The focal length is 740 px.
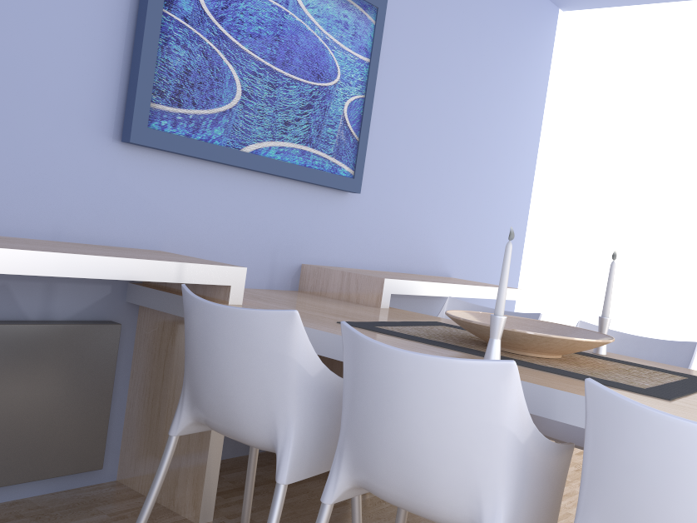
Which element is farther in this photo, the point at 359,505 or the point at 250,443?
the point at 359,505

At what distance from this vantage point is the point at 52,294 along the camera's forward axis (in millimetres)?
2381

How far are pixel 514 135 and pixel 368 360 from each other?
134 inches

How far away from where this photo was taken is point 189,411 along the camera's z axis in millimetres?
2049

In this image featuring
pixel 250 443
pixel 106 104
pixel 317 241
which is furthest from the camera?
pixel 317 241

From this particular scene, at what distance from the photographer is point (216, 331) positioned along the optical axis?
186 cm

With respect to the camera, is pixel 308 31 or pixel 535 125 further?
pixel 535 125

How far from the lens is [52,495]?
245cm

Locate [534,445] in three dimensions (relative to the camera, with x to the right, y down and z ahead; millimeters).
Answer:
(382, 379, 1511)

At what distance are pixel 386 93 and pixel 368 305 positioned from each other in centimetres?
115

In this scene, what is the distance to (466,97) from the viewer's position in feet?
13.7

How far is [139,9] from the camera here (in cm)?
246

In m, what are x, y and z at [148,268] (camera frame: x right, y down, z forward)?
(-0.57, 0.02, 2.10)

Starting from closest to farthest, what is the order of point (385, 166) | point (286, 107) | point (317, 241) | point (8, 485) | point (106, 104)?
1. point (8, 485)
2. point (106, 104)
3. point (286, 107)
4. point (317, 241)
5. point (385, 166)

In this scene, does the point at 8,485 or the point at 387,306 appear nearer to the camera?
the point at 8,485

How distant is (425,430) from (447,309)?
173 cm

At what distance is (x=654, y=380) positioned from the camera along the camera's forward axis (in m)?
1.96

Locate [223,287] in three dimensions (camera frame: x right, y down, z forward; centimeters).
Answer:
(-40, 8, 237)

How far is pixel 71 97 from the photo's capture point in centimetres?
234

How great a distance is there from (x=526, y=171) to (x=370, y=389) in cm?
357

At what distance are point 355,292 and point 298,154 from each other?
623 millimetres

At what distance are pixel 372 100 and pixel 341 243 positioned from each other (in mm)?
677

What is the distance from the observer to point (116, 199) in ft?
8.26
